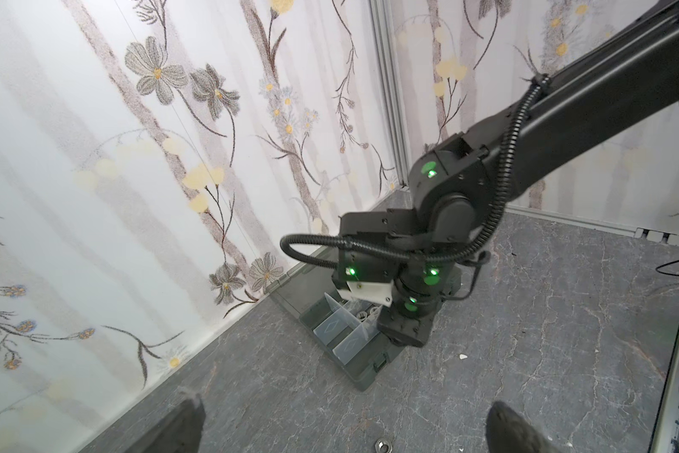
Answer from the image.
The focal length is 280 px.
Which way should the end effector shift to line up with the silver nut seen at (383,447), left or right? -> Right
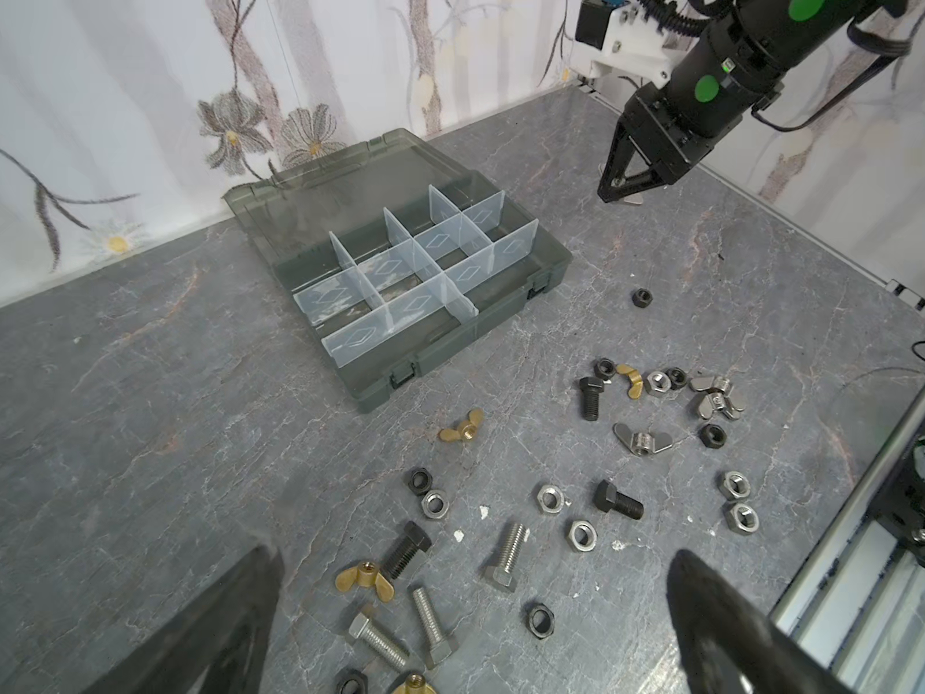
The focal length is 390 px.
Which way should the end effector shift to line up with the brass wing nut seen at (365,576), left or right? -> Left
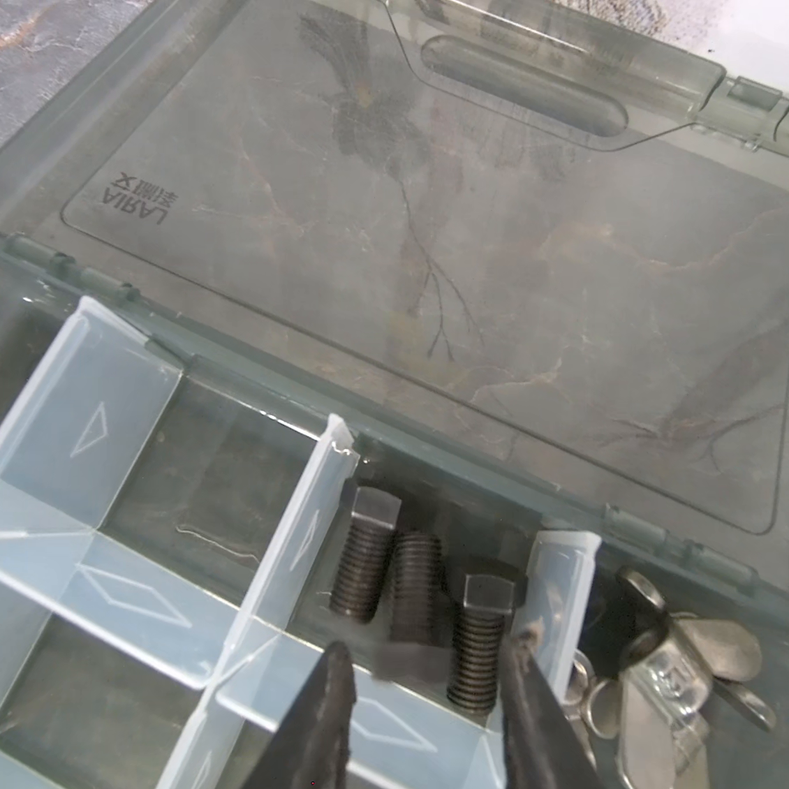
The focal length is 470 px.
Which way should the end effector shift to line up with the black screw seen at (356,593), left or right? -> Left
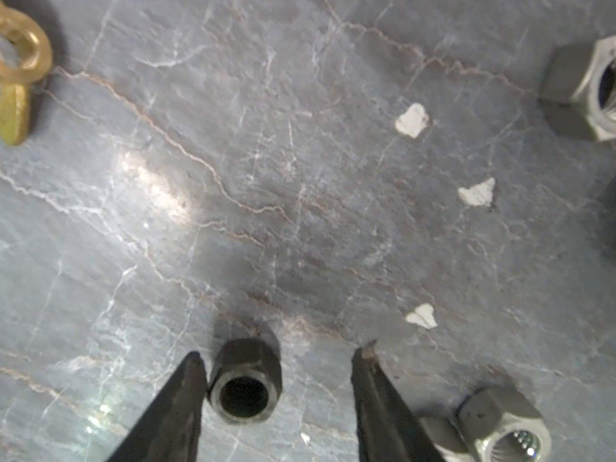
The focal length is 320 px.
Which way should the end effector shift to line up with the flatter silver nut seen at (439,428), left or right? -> Right
